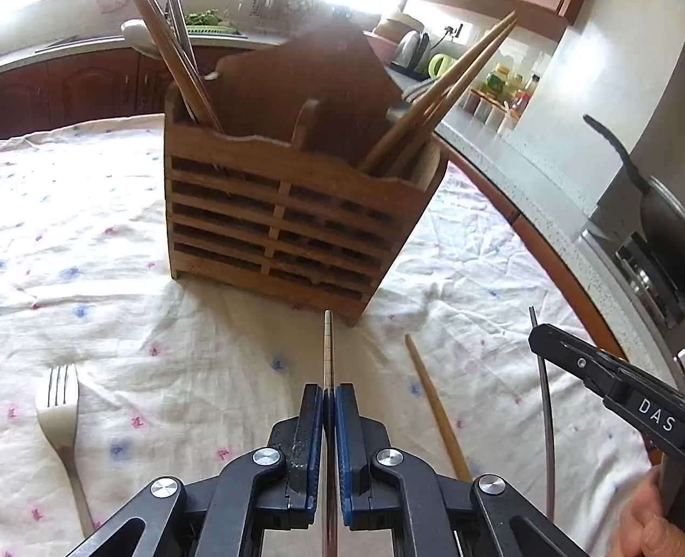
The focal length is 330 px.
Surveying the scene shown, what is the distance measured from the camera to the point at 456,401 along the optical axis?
224mm

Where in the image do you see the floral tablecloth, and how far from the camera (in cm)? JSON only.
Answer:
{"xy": [71, 278], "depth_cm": 18.2}

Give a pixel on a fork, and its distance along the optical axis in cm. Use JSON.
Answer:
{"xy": [61, 413], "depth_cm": 11.5}

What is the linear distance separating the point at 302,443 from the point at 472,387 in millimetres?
199

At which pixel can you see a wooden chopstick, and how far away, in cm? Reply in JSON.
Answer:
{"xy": [435, 413], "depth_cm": 21.0}

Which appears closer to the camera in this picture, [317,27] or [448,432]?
[317,27]

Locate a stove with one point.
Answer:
[648,280]

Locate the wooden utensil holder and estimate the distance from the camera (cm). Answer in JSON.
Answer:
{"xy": [286, 236], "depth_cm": 19.4}

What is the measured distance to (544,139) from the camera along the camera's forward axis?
731mm

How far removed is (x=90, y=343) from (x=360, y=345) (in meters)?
0.183

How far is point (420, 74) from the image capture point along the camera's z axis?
1239 millimetres

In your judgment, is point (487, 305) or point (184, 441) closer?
point (184, 441)

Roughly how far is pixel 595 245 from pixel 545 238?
4.27 inches

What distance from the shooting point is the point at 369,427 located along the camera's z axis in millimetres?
88

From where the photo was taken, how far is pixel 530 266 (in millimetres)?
413

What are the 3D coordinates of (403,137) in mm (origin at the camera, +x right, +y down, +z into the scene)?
(36, -83, 182)

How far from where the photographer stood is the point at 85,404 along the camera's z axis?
0.439 feet

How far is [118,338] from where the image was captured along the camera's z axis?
17.0 cm

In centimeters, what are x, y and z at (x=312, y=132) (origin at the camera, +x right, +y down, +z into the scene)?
(-1.4, -7.2, 15.3)

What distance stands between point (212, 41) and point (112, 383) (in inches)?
44.48

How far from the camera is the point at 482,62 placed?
0.168 meters

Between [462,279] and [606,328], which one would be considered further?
[606,328]

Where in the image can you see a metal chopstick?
(327, 354)
